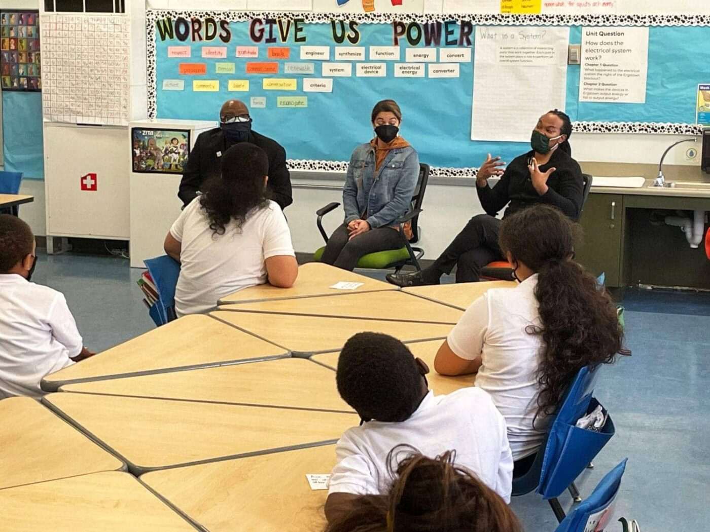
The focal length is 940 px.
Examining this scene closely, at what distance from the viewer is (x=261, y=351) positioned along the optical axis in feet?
9.49

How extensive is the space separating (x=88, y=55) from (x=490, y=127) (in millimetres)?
2958

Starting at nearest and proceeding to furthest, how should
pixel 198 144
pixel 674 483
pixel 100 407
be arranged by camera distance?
1. pixel 100 407
2. pixel 674 483
3. pixel 198 144

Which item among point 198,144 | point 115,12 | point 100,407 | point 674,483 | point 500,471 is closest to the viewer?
point 500,471

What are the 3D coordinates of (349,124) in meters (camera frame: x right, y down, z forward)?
(-0.04, -1.01, 6.75)

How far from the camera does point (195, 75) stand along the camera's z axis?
6980mm

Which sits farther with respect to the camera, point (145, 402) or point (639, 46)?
point (639, 46)

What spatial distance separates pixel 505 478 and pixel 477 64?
4.82 m

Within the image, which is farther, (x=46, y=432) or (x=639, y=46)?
(x=639, y=46)

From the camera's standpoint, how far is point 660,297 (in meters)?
6.25

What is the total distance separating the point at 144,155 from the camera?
6789mm

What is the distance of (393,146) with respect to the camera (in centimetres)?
551

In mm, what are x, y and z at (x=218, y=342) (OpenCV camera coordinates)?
(-430, 242, 2969)

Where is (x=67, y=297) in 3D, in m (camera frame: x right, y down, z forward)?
(-1.86, 0.20, 6.09)

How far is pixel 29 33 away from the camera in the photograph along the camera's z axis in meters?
7.23

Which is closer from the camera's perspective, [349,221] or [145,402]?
[145,402]

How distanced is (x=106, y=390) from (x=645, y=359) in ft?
10.5

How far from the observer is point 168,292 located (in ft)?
12.8

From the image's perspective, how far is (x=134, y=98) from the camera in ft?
22.7

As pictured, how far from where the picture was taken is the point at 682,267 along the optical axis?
20.8 ft

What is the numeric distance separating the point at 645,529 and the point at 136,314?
3505mm

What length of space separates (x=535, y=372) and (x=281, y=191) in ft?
10.5

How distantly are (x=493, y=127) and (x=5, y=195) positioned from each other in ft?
10.5
